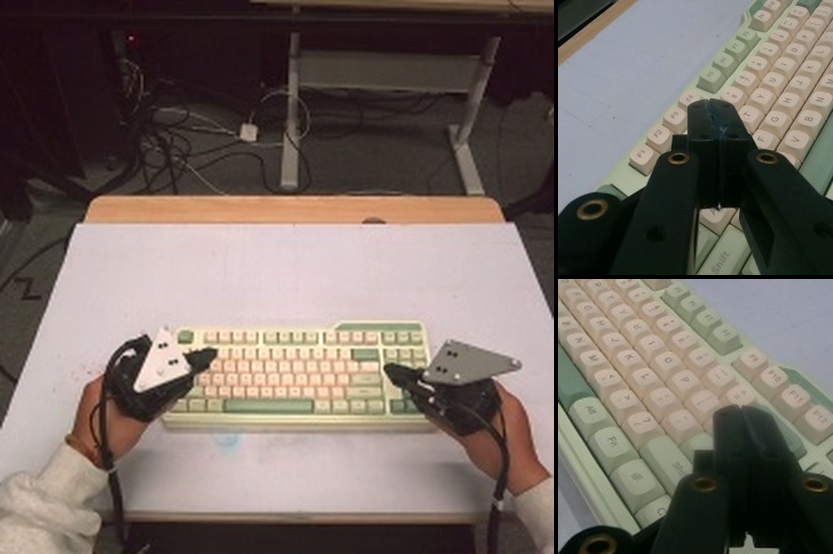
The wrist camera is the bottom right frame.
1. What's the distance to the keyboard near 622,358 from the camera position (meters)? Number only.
0.200
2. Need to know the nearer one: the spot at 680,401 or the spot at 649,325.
spot at 680,401
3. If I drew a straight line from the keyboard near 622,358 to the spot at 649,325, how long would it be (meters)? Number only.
0.041
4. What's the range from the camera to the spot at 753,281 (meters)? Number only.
0.355
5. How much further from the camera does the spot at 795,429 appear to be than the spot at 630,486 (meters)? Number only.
0.034
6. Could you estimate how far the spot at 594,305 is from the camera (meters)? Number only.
0.231
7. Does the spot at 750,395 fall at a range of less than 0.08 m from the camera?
No
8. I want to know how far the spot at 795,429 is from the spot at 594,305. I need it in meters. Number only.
0.161
